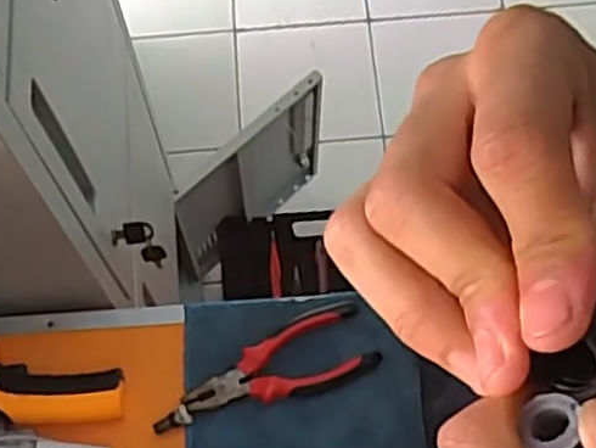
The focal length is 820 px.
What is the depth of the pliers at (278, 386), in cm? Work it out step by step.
Edge pixels: (154, 430), (379, 353)
Real size across the view ≈ 18.9 cm
Size in pixels = √((379 - 154)² + (430 - 353)²) = 238 px
Depth = focal length × real size / size in pixels = 820 × 18.9 / 238 = 65.1 cm
